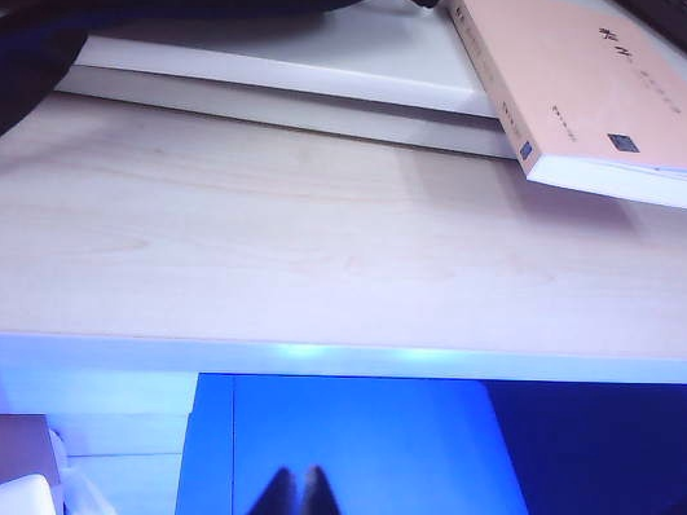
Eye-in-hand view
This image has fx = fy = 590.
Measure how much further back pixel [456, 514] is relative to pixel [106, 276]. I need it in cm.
Roughly 72.8 centimetres.
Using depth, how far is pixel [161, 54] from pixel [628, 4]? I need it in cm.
Straight line: 47.8 centimetres.
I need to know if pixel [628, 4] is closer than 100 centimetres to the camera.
Yes.
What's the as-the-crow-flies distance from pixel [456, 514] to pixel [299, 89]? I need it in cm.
approx 86.3 centimetres
